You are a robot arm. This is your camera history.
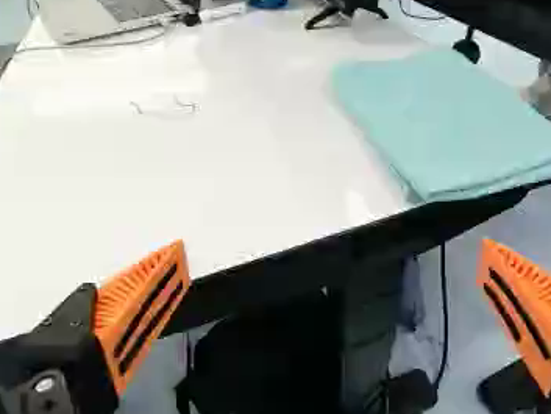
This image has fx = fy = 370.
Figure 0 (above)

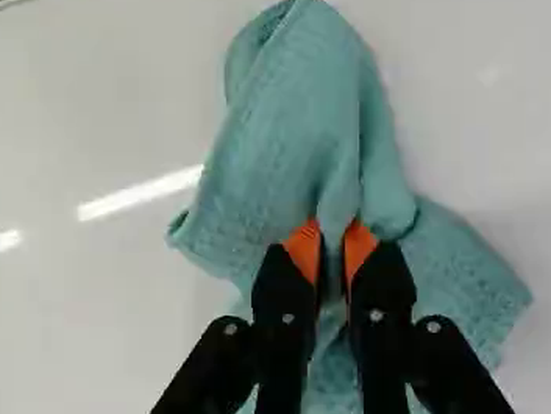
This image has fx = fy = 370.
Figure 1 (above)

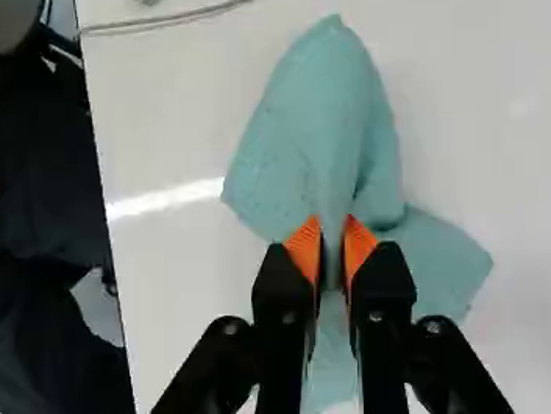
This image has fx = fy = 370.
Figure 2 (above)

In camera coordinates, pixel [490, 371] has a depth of 10.0 inches.
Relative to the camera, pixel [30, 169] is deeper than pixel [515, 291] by 12.2 inches.
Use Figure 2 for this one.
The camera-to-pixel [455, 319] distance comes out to 10.0 inches.
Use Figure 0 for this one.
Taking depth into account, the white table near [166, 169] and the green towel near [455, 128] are 10.9 inches apart.
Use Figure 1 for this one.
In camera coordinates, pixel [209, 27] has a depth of 8.8 inches.
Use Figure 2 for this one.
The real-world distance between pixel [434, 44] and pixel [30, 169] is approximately 21.6 inches.
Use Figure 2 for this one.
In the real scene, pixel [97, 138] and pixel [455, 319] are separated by 12.6 inches, point to point.
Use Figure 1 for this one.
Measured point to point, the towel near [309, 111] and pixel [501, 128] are 4.2 inches apart.
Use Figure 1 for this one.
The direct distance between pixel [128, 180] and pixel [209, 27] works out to 4.2 inches.
